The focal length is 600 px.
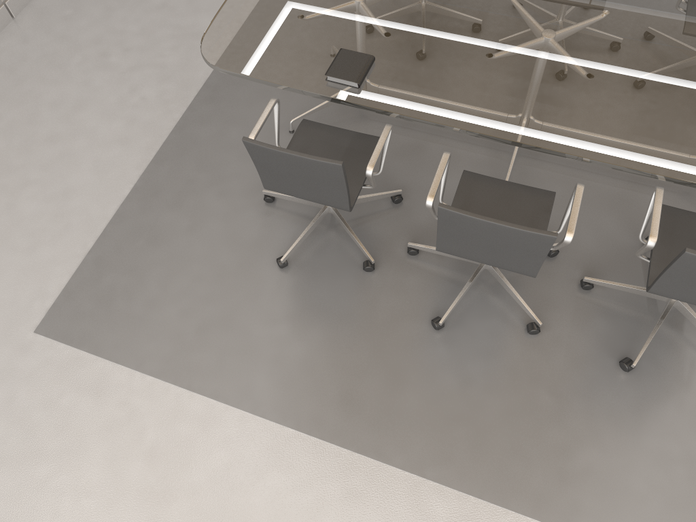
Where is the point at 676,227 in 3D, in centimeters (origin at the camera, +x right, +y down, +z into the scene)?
(135, -14, 248)

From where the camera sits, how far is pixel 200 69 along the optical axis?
3.75 m

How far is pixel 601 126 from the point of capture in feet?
7.85

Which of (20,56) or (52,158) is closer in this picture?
(52,158)

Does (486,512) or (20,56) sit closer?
(486,512)

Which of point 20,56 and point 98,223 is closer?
point 98,223

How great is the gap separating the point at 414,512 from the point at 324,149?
63.5 inches

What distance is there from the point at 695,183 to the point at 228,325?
2.03 meters

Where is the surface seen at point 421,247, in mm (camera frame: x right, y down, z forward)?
(355, -67, 2898)

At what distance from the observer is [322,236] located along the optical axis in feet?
10.0

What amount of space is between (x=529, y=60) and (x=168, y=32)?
246 cm

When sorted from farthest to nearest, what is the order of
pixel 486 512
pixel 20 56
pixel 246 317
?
pixel 20 56 > pixel 246 317 > pixel 486 512

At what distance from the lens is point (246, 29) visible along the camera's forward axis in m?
2.81

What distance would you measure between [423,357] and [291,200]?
105 cm

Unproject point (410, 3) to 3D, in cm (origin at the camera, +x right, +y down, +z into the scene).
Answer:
(30, -122, 285)

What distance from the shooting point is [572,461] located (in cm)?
244

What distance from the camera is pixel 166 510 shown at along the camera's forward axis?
243 cm

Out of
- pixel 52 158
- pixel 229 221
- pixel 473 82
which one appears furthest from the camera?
pixel 52 158

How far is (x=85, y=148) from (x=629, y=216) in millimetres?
2982

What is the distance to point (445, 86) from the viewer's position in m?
2.55

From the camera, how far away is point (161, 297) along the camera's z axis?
2928 mm

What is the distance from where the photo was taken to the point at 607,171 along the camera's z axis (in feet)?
10.4

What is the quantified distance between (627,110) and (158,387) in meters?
2.32
